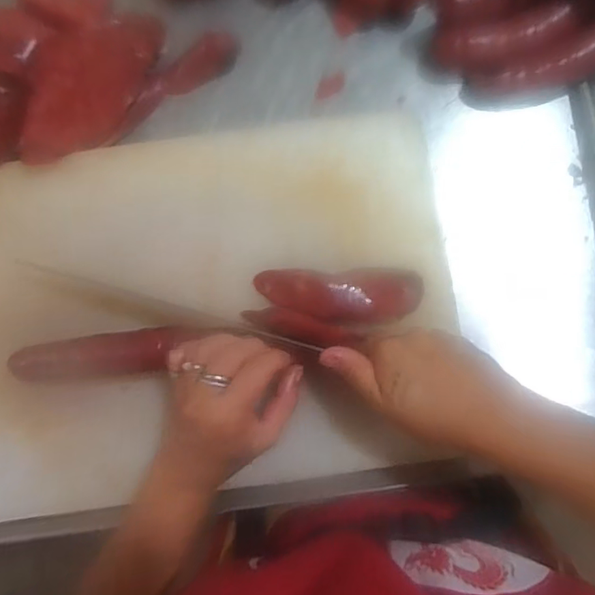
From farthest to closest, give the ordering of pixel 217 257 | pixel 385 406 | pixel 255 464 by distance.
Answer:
pixel 217 257 → pixel 255 464 → pixel 385 406

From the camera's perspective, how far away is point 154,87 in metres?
0.457

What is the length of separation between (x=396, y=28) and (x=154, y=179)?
26.9cm

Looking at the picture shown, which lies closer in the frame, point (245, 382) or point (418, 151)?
point (245, 382)

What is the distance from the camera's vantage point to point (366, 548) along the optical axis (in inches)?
10.08

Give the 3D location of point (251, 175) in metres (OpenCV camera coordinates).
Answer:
(-0.040, -0.107, 0.437)

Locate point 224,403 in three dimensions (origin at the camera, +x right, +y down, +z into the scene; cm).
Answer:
(-4.7, 6.9, 33.7)

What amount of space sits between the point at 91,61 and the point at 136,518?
373 millimetres

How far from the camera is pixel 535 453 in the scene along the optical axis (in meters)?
0.304

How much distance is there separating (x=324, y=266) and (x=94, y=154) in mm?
234

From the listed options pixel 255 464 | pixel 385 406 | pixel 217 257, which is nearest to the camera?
pixel 385 406

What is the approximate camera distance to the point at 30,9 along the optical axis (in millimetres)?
466

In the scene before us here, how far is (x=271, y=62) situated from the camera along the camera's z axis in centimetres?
47.2

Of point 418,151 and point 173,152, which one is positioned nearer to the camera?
point 418,151

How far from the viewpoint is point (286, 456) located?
1.307ft

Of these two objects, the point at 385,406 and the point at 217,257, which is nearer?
the point at 385,406

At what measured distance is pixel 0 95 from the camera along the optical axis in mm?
428

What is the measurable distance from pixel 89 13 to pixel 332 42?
0.764 feet

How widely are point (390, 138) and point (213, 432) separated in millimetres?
277

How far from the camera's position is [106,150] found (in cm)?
45.5

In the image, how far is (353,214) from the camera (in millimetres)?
418

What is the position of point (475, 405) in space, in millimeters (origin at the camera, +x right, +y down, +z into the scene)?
(113, 68, 315)
